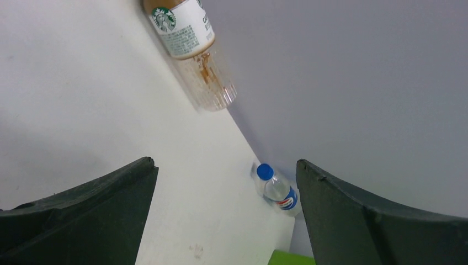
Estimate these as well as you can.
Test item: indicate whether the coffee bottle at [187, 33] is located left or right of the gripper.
Left
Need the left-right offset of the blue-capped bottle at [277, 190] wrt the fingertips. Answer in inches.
3.8 inches right
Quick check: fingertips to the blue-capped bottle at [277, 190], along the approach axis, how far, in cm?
14.6 centimetres
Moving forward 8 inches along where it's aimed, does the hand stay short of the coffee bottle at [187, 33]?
No
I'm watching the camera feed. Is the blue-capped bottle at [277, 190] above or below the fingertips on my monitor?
Below
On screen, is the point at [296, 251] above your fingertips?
No
